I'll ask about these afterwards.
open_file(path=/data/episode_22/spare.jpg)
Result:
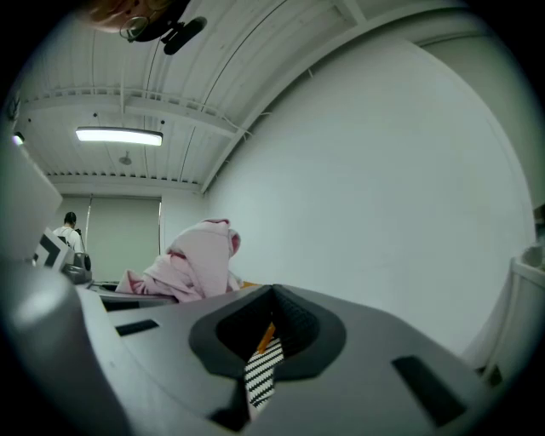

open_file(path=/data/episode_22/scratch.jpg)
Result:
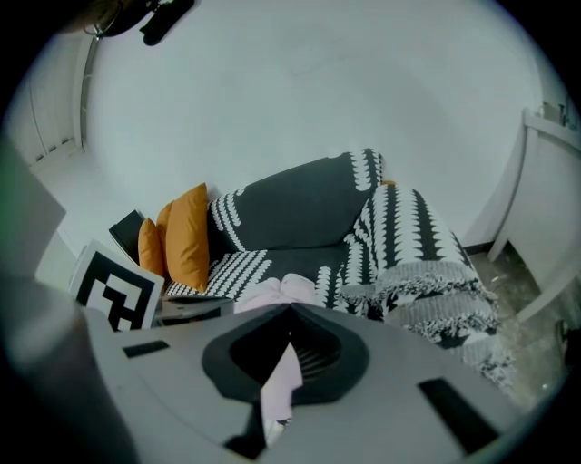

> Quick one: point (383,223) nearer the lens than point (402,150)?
yep
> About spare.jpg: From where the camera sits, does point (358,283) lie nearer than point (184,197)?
yep
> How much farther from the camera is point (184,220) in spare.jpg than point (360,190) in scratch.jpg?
2.11 m
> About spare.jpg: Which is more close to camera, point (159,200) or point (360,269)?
point (360,269)
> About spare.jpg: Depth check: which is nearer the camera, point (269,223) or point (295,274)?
point (295,274)
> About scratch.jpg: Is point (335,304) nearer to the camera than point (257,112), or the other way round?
point (335,304)
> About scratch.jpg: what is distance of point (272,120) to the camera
about 0.40 m
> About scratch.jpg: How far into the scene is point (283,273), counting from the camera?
about 0.50 m
